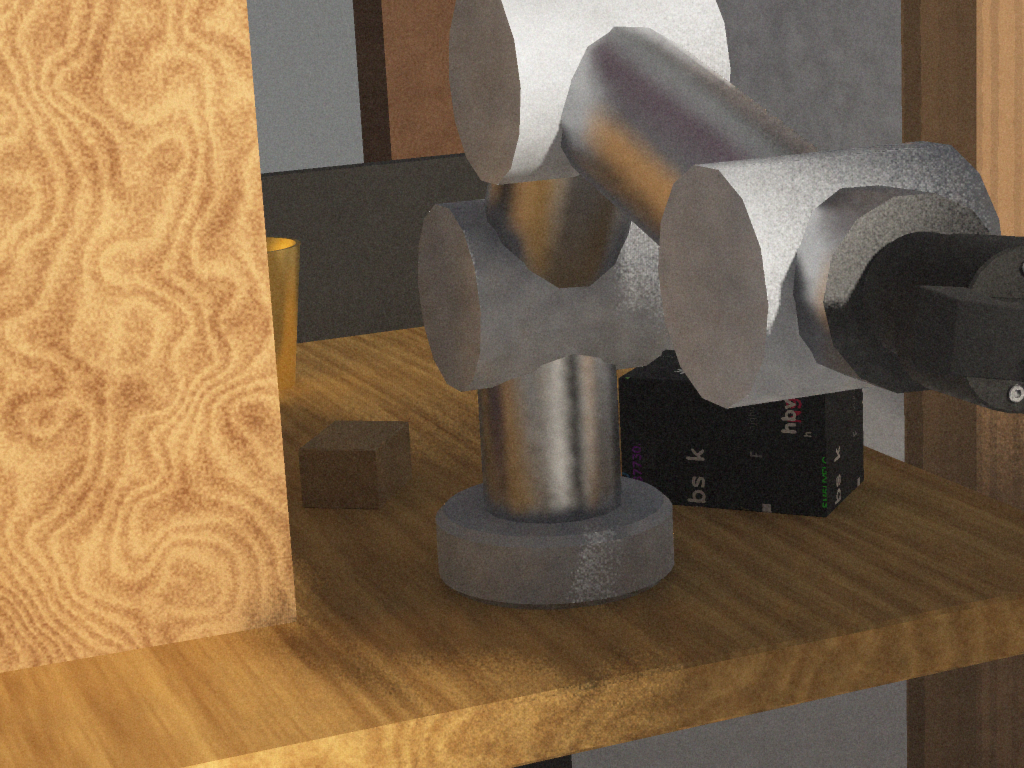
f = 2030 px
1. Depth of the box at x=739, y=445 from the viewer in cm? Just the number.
105.3
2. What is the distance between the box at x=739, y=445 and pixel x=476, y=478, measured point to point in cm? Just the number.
16.9
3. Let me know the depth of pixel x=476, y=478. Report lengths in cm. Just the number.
114.8
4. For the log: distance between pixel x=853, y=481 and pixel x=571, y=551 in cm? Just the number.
22.7
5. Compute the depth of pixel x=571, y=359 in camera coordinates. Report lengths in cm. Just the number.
92.4
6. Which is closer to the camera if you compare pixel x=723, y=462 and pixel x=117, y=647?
pixel x=117, y=647
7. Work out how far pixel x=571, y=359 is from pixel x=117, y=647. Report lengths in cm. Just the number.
24.1
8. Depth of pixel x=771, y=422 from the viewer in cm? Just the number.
104.3
